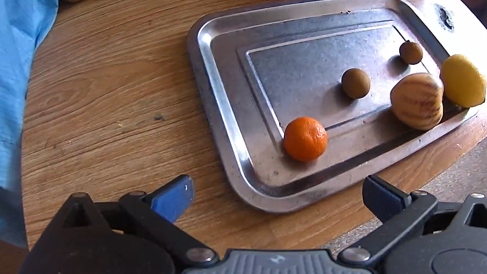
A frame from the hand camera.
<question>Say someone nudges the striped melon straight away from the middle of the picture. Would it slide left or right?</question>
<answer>Right</answer>
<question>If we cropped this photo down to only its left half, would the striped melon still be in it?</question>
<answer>No</answer>
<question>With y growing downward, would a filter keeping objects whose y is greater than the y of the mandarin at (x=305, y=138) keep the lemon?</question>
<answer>No</answer>
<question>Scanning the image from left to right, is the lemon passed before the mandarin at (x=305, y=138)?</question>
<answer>No</answer>
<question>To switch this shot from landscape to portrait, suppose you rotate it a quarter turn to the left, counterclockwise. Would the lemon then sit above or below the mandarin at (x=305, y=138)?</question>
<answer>Above</answer>
